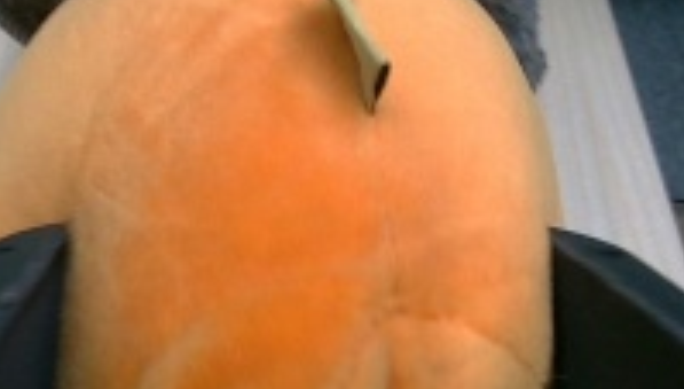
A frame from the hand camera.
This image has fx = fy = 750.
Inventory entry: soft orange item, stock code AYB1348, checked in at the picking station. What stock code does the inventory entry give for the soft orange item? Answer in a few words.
AYB1348
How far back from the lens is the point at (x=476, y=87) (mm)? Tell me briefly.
Close to 94 millimeters.
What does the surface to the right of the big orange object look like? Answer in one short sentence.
It is a pale grey surface with faint streaks.
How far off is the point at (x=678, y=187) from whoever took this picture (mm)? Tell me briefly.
Somewhere near 1135 millimeters.
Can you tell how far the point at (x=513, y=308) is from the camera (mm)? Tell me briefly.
Maybe 88 millimeters.
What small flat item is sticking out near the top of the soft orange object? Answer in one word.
Tag
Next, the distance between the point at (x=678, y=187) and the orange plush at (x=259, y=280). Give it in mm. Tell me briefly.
roughly 1158 millimeters
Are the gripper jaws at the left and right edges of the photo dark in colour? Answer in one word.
Yes
